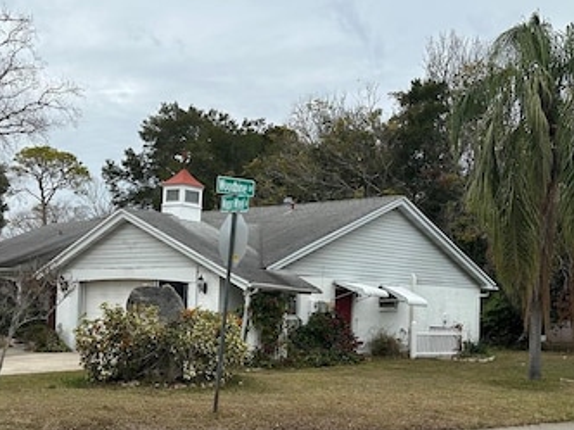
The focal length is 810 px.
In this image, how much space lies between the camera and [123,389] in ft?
44.2

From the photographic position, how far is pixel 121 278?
73.0 feet

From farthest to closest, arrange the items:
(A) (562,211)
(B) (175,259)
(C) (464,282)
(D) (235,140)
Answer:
1. (D) (235,140)
2. (C) (464,282)
3. (B) (175,259)
4. (A) (562,211)

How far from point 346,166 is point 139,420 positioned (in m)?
31.5

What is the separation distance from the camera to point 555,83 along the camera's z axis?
1809 centimetres

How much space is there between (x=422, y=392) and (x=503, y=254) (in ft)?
14.3

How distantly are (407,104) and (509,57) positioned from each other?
22.9 meters

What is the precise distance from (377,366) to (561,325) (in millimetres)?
18589

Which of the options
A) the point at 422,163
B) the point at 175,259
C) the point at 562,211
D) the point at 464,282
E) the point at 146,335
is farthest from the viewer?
the point at 422,163

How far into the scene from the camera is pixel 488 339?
33664 millimetres

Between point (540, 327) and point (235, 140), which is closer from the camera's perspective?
point (540, 327)

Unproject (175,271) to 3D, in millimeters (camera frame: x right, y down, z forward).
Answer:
(-2955, 1515, 21231)

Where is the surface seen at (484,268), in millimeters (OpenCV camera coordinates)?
(8859, 2419, 36245)

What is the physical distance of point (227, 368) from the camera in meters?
14.7

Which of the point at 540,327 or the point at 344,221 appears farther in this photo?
the point at 344,221

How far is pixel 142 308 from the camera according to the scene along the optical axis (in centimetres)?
1494

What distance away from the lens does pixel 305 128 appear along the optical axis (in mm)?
45557

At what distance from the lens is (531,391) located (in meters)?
16.1

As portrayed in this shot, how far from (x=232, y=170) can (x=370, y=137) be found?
15.7 m

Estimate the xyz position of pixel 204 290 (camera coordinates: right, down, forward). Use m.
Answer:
(-2.11, 1.95, 20.53)

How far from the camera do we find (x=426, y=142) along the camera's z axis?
39671 millimetres

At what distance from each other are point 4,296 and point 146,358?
9870 mm

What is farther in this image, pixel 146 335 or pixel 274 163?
pixel 274 163
